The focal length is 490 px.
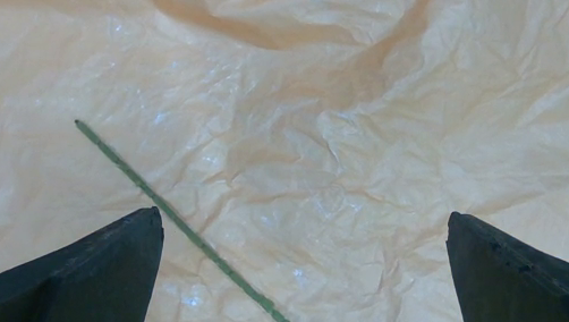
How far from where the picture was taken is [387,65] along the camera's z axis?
341 millimetres

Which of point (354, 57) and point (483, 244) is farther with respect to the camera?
point (354, 57)

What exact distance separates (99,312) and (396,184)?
0.921ft

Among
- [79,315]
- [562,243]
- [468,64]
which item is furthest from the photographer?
[562,243]

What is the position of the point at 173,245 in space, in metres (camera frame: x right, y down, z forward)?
(-0.076, 0.059, 0.346)

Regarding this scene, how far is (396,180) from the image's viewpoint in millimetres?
360

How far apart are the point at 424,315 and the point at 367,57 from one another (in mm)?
192

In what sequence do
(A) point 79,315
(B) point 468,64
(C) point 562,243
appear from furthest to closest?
(C) point 562,243 > (B) point 468,64 > (A) point 79,315

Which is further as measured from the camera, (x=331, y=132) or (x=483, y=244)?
(x=331, y=132)

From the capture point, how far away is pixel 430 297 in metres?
0.354

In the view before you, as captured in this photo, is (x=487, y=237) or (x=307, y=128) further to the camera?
(x=307, y=128)

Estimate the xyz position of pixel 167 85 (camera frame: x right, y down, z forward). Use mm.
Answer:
(-85, -55, 361)

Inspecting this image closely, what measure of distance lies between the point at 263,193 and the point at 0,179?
0.587 ft

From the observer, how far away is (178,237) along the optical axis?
347 mm

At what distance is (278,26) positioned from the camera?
0.347m

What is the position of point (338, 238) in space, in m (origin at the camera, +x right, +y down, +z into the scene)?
(0.039, 0.056, 0.353)

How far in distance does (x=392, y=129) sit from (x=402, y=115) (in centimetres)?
1.3

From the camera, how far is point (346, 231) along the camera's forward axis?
1.161 ft

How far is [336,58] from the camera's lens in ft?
1.165

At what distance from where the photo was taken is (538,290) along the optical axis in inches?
3.48

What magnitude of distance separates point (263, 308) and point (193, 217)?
0.081m

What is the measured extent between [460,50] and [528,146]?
98mm

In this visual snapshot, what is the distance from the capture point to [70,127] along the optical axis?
35.2 centimetres
